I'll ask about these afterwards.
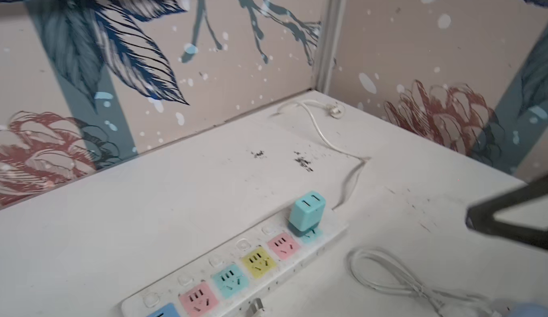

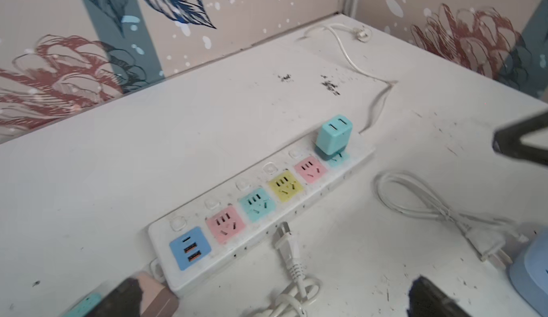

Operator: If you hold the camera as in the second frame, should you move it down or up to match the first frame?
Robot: Up
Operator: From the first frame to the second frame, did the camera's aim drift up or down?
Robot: Down
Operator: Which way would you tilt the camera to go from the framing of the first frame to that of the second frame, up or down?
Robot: Down
